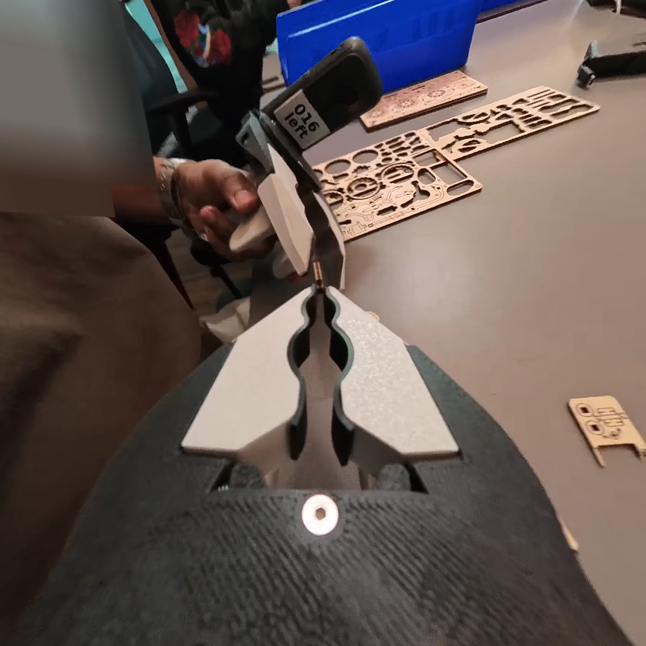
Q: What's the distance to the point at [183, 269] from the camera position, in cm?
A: 153 cm
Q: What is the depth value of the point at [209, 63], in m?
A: 0.78 m
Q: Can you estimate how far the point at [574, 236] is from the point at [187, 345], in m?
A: 0.31 m
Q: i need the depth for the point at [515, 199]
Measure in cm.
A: 26 cm
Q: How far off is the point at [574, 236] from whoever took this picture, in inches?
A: 9 in
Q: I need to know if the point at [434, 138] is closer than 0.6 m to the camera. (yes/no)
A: yes
